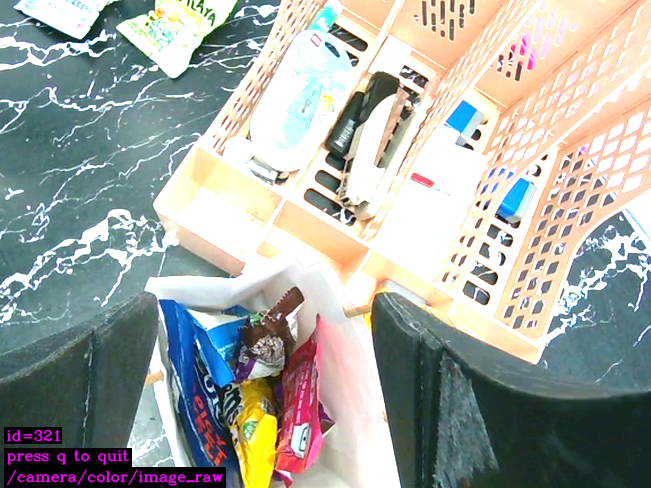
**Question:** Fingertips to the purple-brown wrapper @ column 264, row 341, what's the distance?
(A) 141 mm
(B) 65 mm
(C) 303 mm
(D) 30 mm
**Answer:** A

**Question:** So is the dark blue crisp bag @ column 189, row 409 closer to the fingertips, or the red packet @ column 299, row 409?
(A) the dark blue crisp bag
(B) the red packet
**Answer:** A

